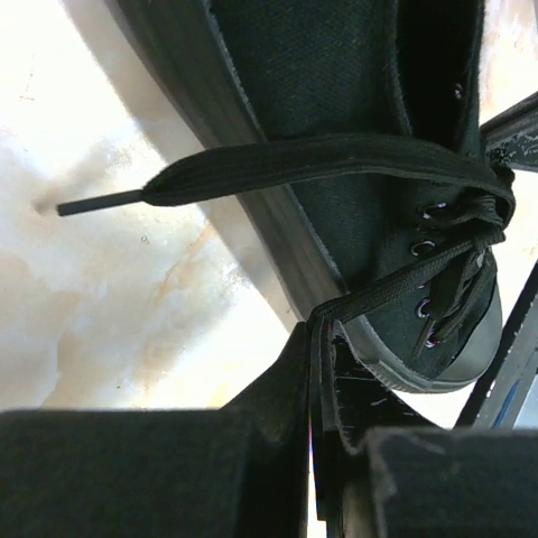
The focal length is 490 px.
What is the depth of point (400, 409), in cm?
8.6
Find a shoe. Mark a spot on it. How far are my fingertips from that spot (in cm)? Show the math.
Where the fingertips would meet: at (319, 332), depth ≈ 14.9 cm
Shoe: at (319, 89), depth ≈ 11.0 cm
Ahead = object depth − fingertip depth = 11.0 − 14.9 = -3.9 cm
Right of the fingertips ≈ 0.0 cm
Down from the fingertips ≈ -6.0 cm
Total distance = √(ahead² + right² + down²) = √((-3.9)² + 0.0² + (-6.0)²) = 7.2 cm
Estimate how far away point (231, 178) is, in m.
0.11
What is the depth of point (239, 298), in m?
0.16
